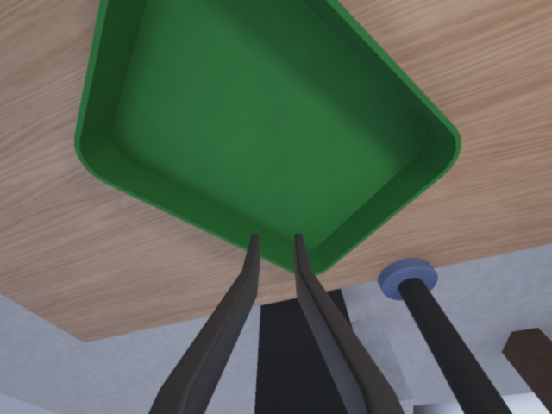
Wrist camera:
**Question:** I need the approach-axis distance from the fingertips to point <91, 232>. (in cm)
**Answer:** 15.7

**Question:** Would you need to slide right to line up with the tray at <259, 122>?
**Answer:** no

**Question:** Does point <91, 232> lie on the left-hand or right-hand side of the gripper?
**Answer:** left

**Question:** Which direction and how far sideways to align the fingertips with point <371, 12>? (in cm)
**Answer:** right 8.1

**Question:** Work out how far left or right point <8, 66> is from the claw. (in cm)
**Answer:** left 25.8

